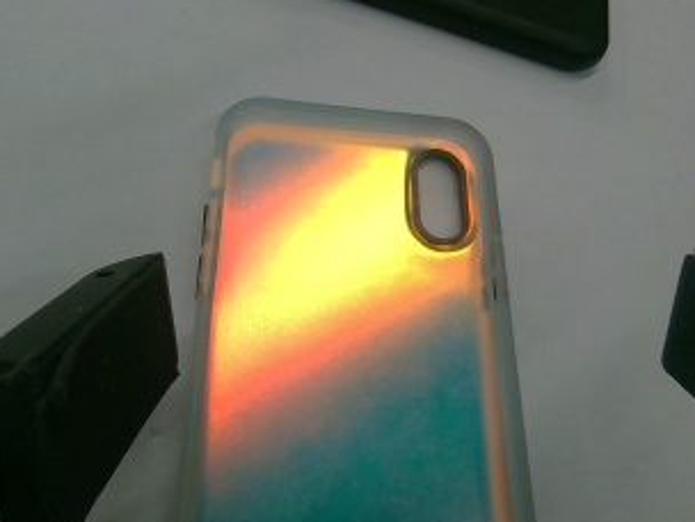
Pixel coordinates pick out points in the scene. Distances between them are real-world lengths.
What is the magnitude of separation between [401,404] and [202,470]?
0.153ft

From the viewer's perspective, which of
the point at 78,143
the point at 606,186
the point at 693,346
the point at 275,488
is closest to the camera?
the point at 693,346

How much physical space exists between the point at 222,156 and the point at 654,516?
0.470ft

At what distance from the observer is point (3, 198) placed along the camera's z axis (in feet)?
0.396

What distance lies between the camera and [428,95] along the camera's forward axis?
155mm

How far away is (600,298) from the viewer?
5.46 inches

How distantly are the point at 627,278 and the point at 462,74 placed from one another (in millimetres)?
82

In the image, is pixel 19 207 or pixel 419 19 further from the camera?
pixel 419 19

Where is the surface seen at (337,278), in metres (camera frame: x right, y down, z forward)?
(-0.003, 0.004, 0.127)

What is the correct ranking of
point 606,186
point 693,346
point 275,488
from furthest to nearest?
1. point 606,186
2. point 275,488
3. point 693,346

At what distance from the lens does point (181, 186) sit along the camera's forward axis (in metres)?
0.130

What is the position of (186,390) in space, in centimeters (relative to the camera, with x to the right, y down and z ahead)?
(-3.3, 2.7, 10.4)

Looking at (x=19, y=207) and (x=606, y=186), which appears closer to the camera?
(x=19, y=207)

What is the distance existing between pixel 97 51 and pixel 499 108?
0.121 meters

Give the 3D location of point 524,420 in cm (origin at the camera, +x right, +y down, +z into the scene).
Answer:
(4.4, 4.0, 12.2)

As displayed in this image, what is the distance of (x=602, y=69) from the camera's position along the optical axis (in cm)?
17.4

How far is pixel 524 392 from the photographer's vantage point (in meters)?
0.125

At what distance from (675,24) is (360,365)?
18.8 cm

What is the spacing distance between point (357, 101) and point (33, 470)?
0.122m

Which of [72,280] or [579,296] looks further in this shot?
[579,296]

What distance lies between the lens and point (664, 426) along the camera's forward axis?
128mm

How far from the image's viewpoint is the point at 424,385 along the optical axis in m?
0.121

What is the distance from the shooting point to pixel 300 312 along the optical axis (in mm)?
123
